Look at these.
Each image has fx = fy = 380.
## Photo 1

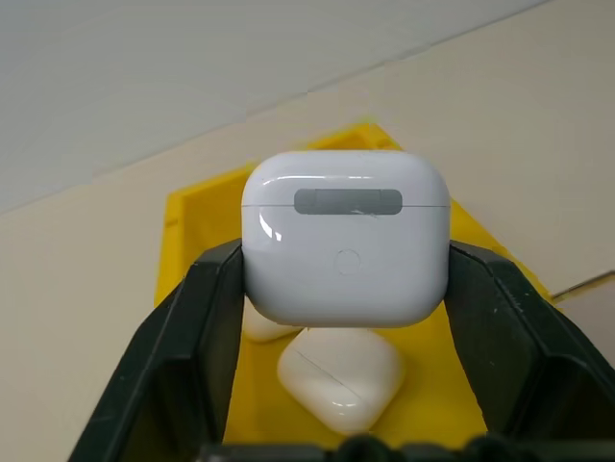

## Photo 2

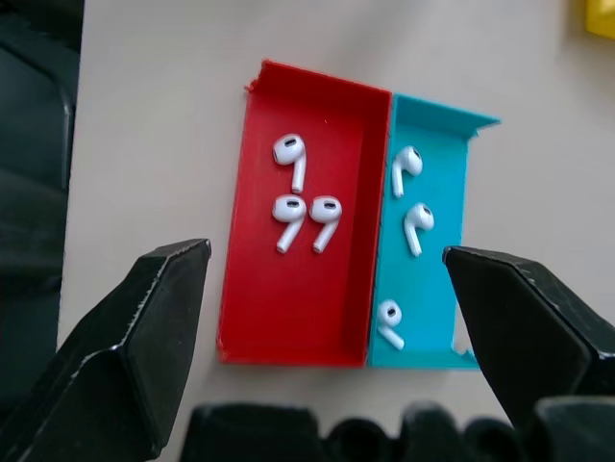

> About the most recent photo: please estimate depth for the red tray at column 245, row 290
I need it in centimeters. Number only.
20.5
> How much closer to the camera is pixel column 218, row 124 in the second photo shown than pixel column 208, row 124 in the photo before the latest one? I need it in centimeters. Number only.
22.4
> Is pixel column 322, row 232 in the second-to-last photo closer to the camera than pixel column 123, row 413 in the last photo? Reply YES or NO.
NO
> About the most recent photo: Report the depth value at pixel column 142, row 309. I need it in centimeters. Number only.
6.2
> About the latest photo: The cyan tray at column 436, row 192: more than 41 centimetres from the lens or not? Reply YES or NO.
NO
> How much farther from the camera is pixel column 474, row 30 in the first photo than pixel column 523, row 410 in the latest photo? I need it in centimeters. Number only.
41.8
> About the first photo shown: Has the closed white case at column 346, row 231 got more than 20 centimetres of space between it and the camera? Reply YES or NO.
NO
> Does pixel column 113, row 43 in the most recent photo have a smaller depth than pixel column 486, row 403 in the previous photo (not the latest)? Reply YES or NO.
NO
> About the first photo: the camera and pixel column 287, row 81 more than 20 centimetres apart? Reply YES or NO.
YES
